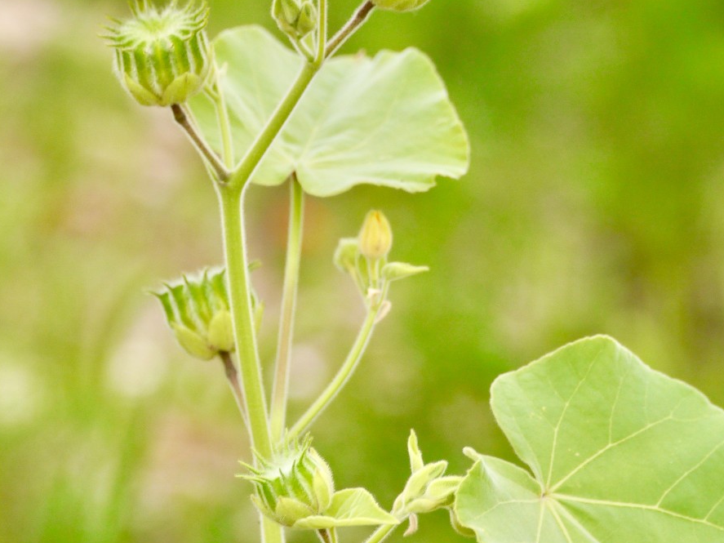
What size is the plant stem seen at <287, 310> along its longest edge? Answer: 4.7 cm.
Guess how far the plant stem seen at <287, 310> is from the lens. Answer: 32.8 cm.
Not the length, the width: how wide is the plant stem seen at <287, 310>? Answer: 0.2 cm.
